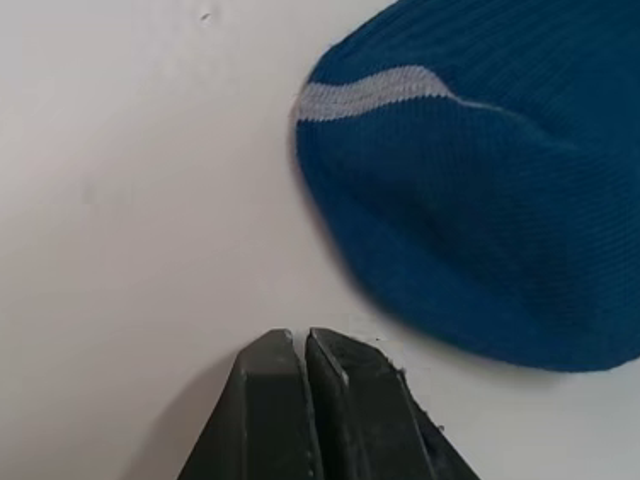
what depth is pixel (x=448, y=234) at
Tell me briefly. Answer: Along the camera's viewing axis, pixel (x=448, y=234) is 10.9 centimeters out.
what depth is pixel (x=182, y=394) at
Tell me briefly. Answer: Along the camera's viewing axis, pixel (x=182, y=394) is 9.5 centimeters out.
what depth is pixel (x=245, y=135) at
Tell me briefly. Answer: Along the camera's viewing axis, pixel (x=245, y=135) is 11.7 centimeters out.
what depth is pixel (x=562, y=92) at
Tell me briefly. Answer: Along the camera's viewing axis, pixel (x=562, y=92) is 13.4 centimeters out.
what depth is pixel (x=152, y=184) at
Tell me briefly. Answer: Along the camera's viewing axis, pixel (x=152, y=184) is 10.7 centimeters out.
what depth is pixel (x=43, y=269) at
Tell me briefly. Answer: Along the camera's viewing axis, pixel (x=43, y=269) is 9.5 centimeters out.
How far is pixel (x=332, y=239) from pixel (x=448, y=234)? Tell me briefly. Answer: Pixel (x=332, y=239) and pixel (x=448, y=234) are 1.8 centimeters apart.
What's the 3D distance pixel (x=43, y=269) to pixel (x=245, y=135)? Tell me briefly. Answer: Between pixel (x=43, y=269) and pixel (x=245, y=135), the distance is 4.2 centimeters.
